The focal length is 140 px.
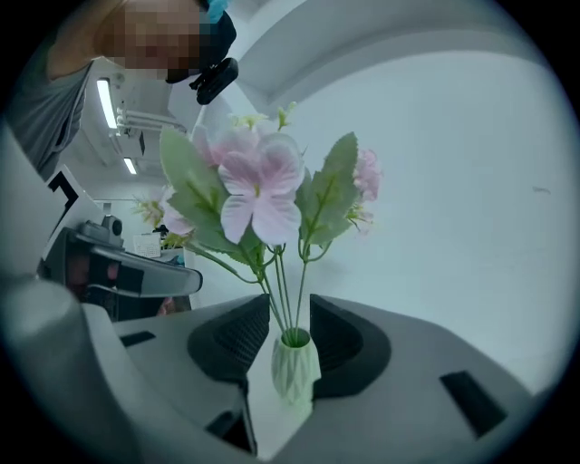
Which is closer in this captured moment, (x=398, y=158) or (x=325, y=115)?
(x=398, y=158)

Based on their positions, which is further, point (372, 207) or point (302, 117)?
point (302, 117)

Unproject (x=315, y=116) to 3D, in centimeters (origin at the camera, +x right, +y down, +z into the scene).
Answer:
(5.6, -25.0, 24.5)

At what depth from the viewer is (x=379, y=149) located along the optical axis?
0.173m

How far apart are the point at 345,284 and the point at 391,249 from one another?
92mm

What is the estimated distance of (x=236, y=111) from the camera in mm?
295

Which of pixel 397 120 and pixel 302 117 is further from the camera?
pixel 302 117

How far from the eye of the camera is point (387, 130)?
15.8 cm

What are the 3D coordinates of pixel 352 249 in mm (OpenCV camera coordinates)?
(100, 31, 209)

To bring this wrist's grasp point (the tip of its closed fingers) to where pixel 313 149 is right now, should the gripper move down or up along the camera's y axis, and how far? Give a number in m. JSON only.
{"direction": "up", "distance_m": 0.221}

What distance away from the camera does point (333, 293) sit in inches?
8.93

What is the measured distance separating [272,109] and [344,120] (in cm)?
27.4

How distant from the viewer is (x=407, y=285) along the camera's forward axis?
15.2 centimetres

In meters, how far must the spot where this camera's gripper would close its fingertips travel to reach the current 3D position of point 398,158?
0.235

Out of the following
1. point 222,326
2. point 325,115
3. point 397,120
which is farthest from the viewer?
point 325,115

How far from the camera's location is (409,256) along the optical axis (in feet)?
0.504

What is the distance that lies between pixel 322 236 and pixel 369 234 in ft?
0.418

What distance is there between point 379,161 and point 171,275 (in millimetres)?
294

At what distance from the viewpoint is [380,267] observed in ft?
0.589

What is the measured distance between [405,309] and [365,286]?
0.071 meters

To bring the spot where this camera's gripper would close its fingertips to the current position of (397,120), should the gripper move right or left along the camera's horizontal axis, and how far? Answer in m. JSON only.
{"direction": "right", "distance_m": 0.172}

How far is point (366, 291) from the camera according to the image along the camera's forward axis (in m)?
0.189

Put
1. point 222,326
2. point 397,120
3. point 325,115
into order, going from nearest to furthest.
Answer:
1. point 222,326
2. point 397,120
3. point 325,115

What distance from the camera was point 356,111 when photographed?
0.607 feet

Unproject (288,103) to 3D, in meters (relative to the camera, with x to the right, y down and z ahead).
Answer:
(-0.004, -0.349, 0.295)

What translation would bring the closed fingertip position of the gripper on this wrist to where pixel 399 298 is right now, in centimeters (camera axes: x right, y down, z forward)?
(16.7, 4.7, 5.1)
